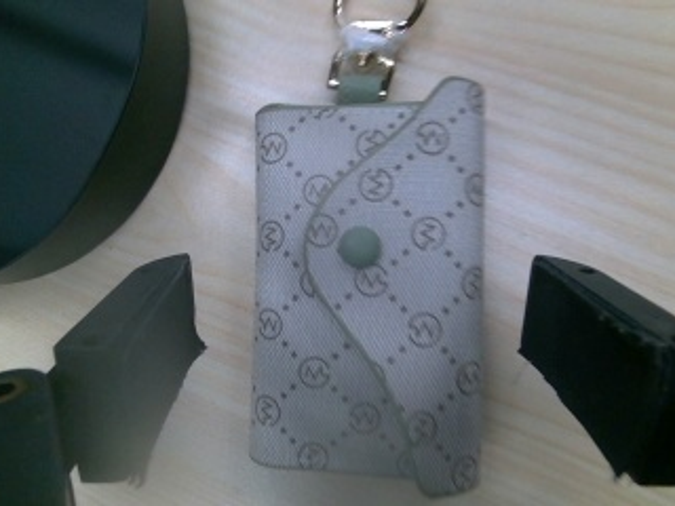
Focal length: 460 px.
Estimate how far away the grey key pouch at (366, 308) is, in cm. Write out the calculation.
Real span ≈ 9.8 cm
Endpoints: (365, 472), (369, 105)
Span in the image = √((369 − 365)² + (472 − 105)²) = 367 px
Depth = focal length × real span ÷ span in the image = 460 × 9.8 ÷ 367 = 12.3 cm
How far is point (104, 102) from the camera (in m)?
0.15
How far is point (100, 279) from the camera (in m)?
0.15
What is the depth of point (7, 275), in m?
0.13
